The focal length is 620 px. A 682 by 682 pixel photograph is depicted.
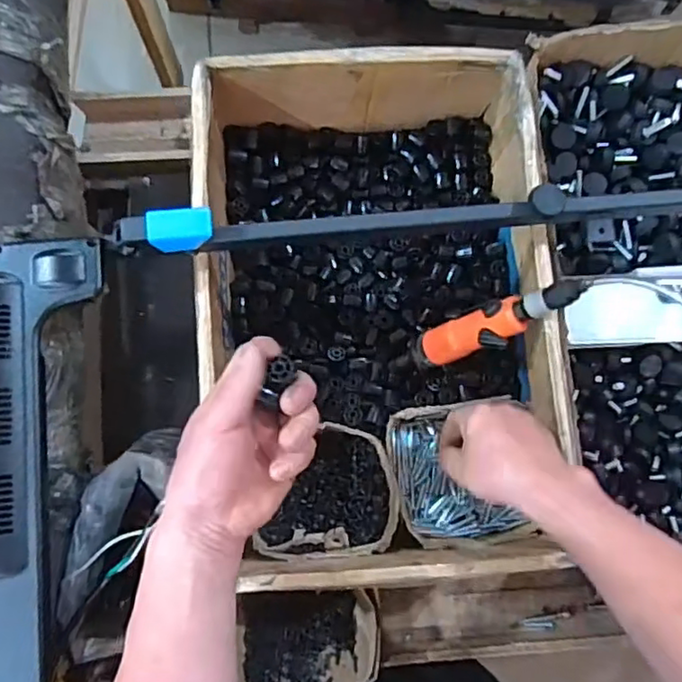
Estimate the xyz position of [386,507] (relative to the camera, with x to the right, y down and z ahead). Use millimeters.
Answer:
(50, 183, 679)

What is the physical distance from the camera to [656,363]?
0.699 meters

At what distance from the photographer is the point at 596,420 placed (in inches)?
27.52

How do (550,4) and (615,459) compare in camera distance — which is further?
(550,4)

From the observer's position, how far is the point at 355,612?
0.729 metres

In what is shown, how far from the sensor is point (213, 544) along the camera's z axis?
0.441 metres

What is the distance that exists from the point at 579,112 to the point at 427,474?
476 mm

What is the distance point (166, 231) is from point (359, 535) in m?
0.379

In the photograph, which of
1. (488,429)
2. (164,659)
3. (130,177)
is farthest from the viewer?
(130,177)

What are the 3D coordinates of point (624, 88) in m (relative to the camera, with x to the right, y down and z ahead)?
(0.344, -0.306, 0.751)

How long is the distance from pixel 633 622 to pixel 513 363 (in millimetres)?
313

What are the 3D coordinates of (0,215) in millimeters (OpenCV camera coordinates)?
(-326, -120, 594)

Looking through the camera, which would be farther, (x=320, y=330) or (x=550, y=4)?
(x=550, y=4)

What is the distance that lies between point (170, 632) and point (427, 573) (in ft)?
0.799

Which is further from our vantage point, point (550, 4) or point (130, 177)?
point (550, 4)

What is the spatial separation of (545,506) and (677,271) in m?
0.398

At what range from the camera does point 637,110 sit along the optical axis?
758mm

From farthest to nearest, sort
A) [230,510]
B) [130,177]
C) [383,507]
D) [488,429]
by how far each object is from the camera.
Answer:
[130,177]
[383,507]
[488,429]
[230,510]

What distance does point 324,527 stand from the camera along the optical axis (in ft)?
2.231

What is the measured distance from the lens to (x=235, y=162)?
735 mm

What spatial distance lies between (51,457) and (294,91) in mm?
447

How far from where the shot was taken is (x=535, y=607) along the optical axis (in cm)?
75.9

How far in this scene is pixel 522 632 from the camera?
0.758 m
